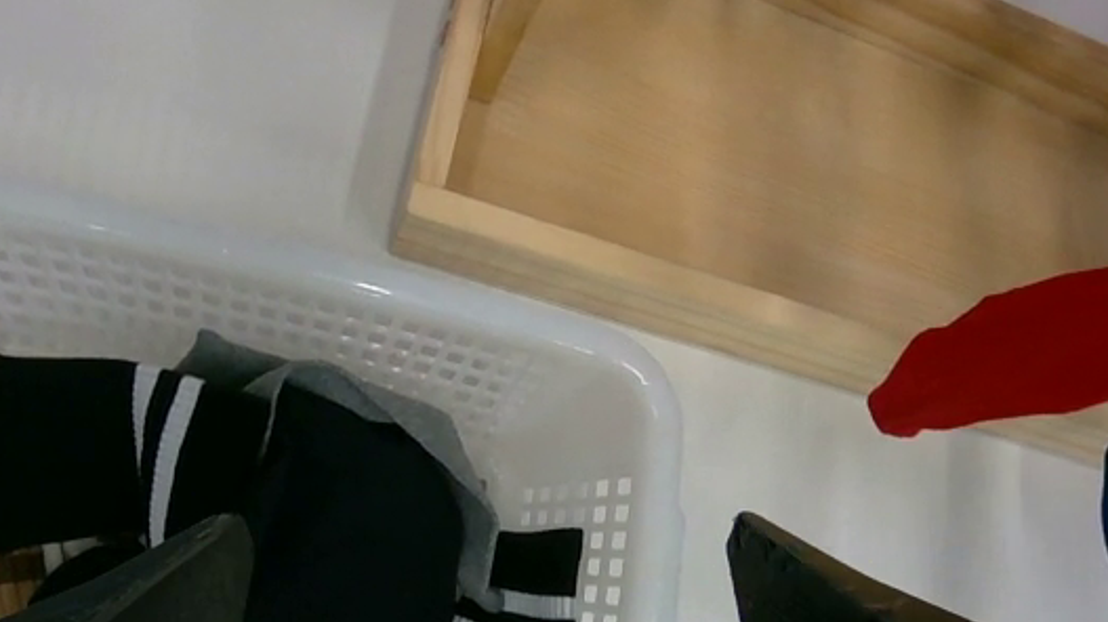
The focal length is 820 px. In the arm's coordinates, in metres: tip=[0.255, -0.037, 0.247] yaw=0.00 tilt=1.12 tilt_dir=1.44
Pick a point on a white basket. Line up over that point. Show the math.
White basket: at (564, 412)
Spot straight below the gripper: (363, 581)
Gap right in the image ≈ 0.077 m
Gap up in the image ≈ 0.067 m
Image right, in the arm's axes = (cos(yaw), sin(yaw)) = (cos(0.00), sin(0.00)) = (1.000, 0.000)
Image up, in the arm's axes = (-sin(yaw), cos(yaw)) = (0.000, 1.000)
Move = gap right × image right + gap up × image up = 0.077 × (1.000, 0.000) + 0.067 × (0.000, 1.000) = (0.077, 0.067) m
Target = tip + move = (0.255, -0.037) + (0.077, 0.067) = (0.332, 0.030) m
Distance to move = √(0.077² + 0.067²) = 0.102 m
Lined up already (within 0.02 m)? 0.102 ≥ 0.02, so no
